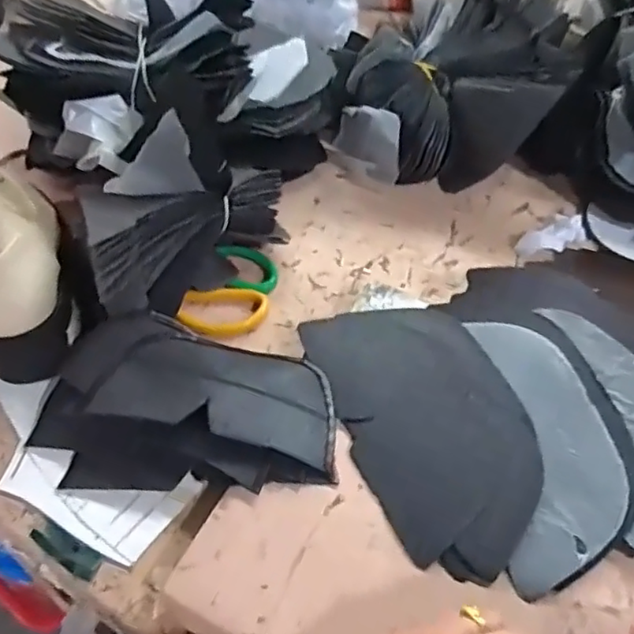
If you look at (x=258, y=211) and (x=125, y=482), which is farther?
(x=258, y=211)

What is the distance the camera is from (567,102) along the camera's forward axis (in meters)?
0.623

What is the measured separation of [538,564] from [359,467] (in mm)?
126

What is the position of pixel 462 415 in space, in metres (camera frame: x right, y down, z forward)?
(0.103, 0.070, 0.443)

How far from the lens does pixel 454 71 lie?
2.023ft

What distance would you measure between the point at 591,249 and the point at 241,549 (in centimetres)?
42.7

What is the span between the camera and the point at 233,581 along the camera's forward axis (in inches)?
15.14

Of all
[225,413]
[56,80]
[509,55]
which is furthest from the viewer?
[509,55]

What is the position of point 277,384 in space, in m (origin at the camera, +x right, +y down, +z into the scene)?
(-0.029, 0.050, 0.465)

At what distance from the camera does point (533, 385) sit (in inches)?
17.47

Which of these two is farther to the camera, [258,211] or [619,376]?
[258,211]

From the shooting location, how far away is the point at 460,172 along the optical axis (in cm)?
62.2

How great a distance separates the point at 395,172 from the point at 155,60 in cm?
24.6

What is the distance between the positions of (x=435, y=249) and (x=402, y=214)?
0.187ft

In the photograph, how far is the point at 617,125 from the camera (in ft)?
1.943

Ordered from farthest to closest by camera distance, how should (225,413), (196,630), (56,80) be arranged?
(56,80), (225,413), (196,630)

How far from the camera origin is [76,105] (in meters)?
0.551

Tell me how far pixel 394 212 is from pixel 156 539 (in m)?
0.381

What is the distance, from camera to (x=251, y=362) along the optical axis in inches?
18.88

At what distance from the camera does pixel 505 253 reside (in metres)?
0.594

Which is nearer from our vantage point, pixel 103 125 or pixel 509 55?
pixel 103 125

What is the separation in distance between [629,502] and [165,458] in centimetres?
30.6

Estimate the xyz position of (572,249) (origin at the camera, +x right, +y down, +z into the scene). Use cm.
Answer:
(24.4, -6.4, 60.0)
